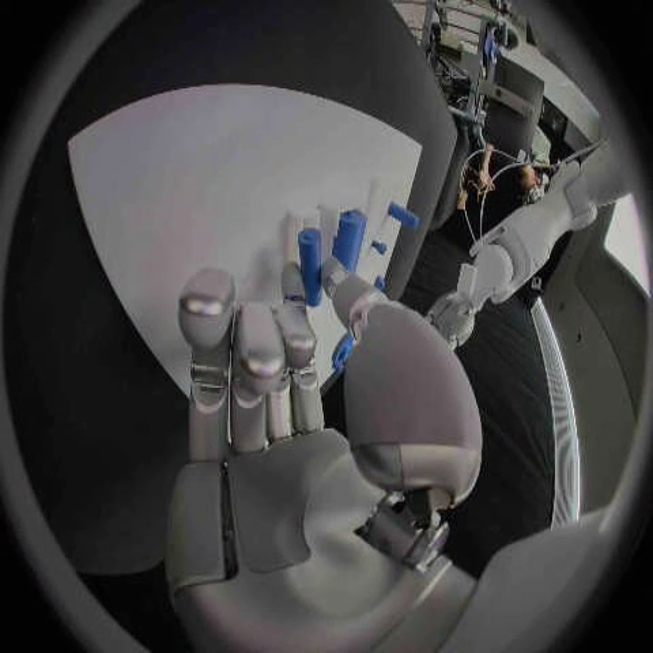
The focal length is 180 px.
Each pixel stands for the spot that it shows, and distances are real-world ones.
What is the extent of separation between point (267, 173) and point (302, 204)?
0.121 feet

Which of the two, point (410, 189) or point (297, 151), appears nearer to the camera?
point (297, 151)

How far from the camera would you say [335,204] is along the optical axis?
149 millimetres

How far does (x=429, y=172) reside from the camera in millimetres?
314

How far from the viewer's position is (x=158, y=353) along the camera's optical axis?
84 mm

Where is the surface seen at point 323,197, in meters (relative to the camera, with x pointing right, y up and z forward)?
(0.001, 0.084, 0.135)

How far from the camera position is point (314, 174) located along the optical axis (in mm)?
117

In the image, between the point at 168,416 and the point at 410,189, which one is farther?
the point at 410,189

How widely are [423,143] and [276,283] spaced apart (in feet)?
1.052

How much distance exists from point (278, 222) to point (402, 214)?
17.1 cm

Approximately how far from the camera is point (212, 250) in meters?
0.091

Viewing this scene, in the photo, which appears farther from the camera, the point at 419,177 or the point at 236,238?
the point at 419,177

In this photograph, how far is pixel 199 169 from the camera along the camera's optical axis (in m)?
0.063

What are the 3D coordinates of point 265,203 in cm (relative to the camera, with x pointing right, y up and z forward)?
(-3.5, 6.2, 10.2)

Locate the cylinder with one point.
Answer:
(309, 260)

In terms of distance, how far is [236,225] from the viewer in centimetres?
9.5

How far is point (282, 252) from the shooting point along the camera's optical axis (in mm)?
133

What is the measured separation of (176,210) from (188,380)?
0.315ft
